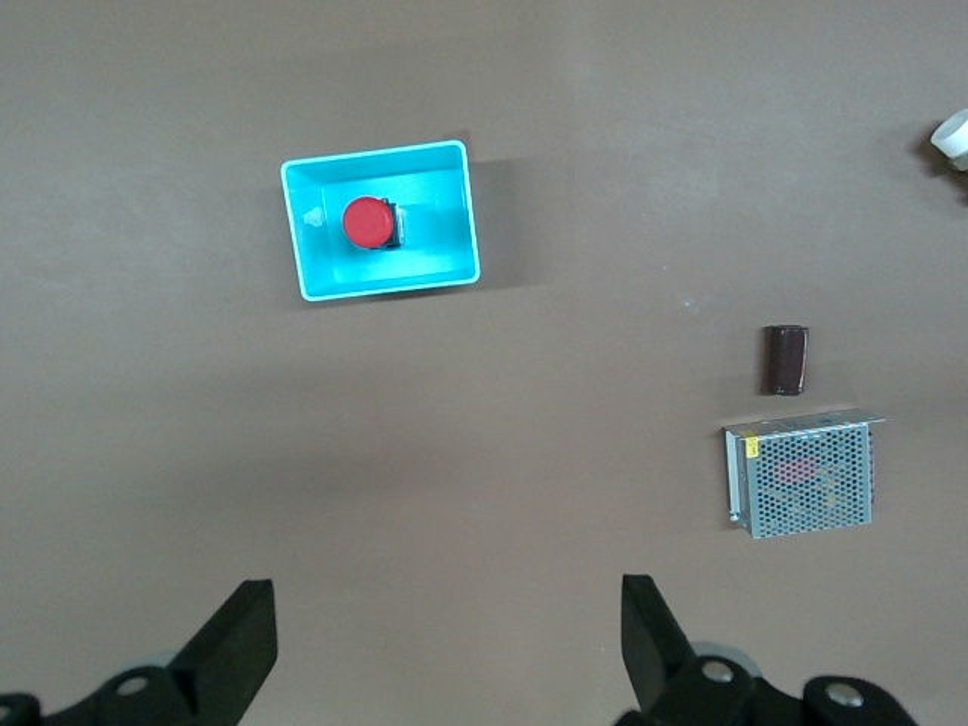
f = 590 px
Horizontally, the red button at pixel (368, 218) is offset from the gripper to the left.
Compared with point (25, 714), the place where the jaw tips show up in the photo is higher.
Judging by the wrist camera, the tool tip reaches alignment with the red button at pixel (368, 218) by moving up.
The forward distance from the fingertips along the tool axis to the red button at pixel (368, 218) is 29.5 cm.
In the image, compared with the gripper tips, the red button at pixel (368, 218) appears higher.
